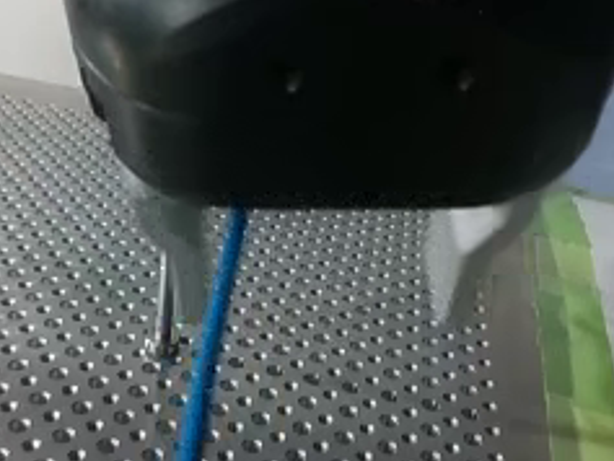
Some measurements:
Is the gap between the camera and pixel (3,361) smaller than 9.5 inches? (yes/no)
no
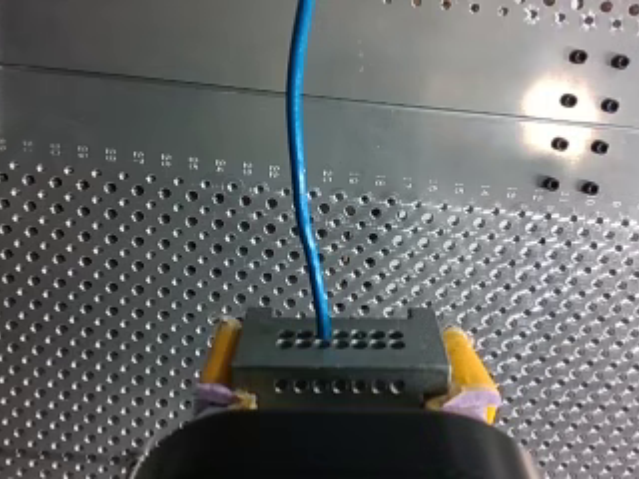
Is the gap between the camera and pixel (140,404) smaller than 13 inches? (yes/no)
no
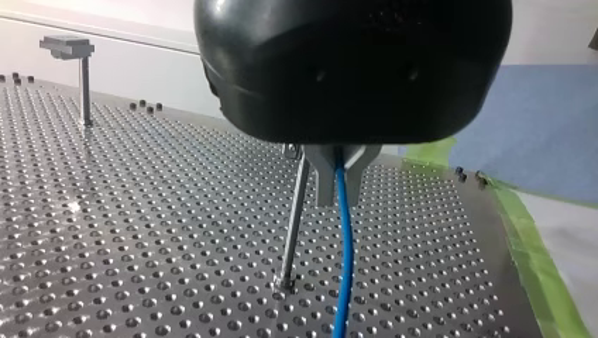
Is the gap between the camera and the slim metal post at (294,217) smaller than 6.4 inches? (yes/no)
no
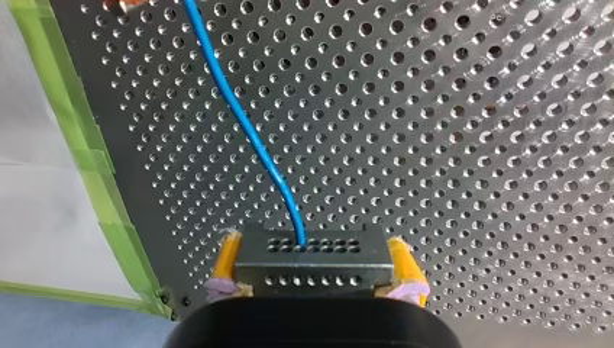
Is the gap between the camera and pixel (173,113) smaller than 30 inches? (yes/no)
yes
